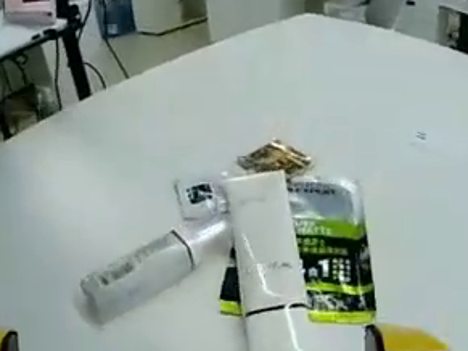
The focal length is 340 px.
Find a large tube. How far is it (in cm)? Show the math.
Location: (267, 263)
Edge pixels: (239, 276), (301, 267)
Size in pixels = √((301 − 239)² + (276 − 267)²) = 63 px
Actual size ≈ 4.4 cm
Depth = focal length × actual size / size in pixels = 340 × 4.4 / 63 = 23.7 cm
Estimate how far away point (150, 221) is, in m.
0.318
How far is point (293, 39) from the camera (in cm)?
72.3
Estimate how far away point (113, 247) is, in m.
0.297
